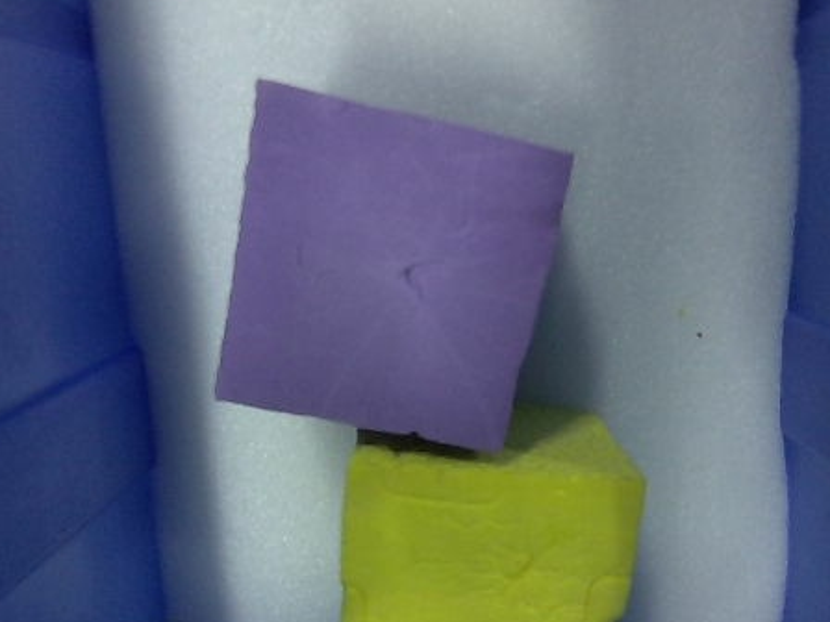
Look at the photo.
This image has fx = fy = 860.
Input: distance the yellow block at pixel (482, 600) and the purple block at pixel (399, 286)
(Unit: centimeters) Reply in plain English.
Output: Looks like 6.6 centimeters.
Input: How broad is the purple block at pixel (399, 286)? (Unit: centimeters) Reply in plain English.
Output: Just about 5.7 centimeters.
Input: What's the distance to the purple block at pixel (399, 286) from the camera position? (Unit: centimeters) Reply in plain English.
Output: 16.0 centimeters.
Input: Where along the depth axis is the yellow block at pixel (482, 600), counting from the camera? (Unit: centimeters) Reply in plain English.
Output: Roughly 17.4 centimeters from the viewpoint.
